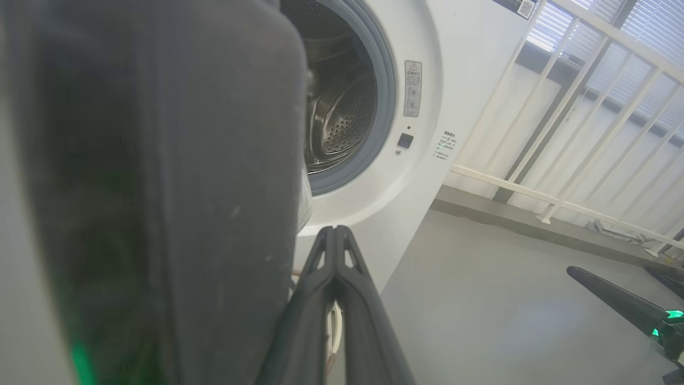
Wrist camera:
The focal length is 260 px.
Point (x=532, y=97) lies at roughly 4 ft from the camera.
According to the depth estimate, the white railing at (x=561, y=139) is 4 ft from the camera.
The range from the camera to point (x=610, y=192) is 4 ft.
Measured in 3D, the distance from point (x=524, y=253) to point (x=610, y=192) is 2 ft.
